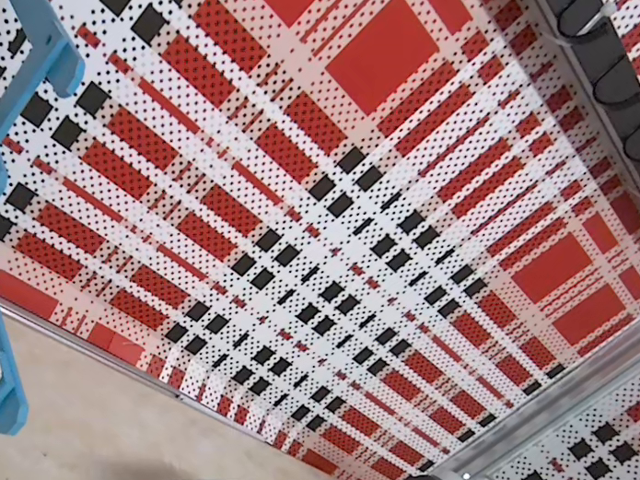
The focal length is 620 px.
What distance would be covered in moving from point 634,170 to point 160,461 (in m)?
0.511

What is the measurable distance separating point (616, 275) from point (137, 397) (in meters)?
0.588

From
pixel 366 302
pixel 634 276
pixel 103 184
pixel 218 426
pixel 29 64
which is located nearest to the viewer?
pixel 29 64

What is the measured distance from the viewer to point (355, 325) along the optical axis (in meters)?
0.759

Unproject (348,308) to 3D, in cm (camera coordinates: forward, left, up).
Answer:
(73.9, -2.6, -7.4)

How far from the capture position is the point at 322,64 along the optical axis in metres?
0.560

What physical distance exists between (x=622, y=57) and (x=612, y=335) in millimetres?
437

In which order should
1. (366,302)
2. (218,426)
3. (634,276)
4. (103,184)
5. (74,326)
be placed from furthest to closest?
(634,276) > (366,302) > (218,426) > (74,326) > (103,184)

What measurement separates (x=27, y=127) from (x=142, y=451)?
271 millimetres

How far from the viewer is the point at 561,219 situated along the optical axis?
0.782 metres

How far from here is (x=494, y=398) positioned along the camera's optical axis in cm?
93.4

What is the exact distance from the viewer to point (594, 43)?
59.4cm

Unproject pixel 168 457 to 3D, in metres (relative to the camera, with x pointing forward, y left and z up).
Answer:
(0.528, 0.130, -0.181)

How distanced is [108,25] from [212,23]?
8.0cm

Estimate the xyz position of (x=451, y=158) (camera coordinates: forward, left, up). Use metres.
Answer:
(0.673, -0.111, 0.066)

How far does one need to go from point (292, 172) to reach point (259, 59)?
11.0 centimetres

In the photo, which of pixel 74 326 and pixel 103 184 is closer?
pixel 103 184

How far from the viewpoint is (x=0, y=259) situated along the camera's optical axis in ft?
1.698

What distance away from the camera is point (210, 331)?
2.215 feet

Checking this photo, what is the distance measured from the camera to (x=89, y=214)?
53.9 cm

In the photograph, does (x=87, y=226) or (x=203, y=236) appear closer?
(x=87, y=226)

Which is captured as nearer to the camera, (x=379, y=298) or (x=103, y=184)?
(x=103, y=184)

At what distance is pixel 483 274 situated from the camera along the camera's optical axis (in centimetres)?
78.8
